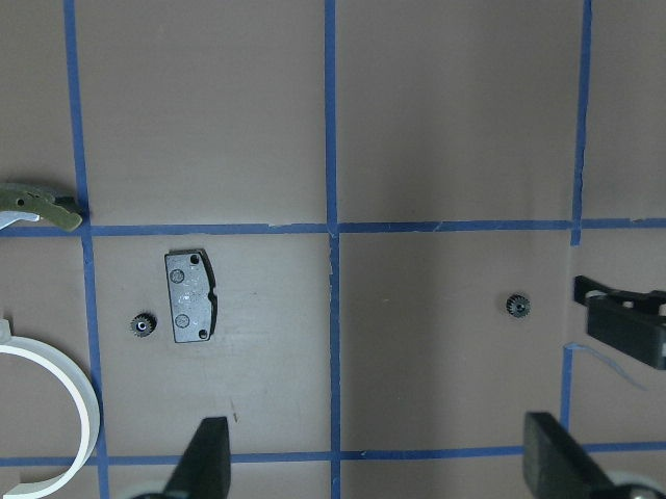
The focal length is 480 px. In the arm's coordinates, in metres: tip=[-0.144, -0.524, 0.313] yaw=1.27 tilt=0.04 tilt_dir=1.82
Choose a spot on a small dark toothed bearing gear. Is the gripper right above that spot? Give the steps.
Small dark toothed bearing gear: at (144, 322)
Going straight down, the gripper lands at: (339, 280)
Error right in the image ~ -0.192 m
Error up in the image ~ -0.036 m
Image right, in the arm's axes = (cos(yaw), sin(yaw)) = (cos(1.27), sin(1.27)) = (0.296, 0.955)
Image up, in the arm's axes = (-sin(yaw), cos(yaw)) = (-0.955, 0.296)
Move = error right * image right + error up * image up = -0.192 * (0.296, 0.955) + (-0.036) * (-0.955, 0.296) = (-0.022, -0.194) m
New position = tip + move = (-0.144, -0.524) + (-0.022, -0.194) = (-0.166, -0.718) m
Distance to move = sqrt((-0.022)**2 + (-0.194)**2) = 0.195 m
Lined up (within 0.02 m)? 0.195 >= 0.02, so no
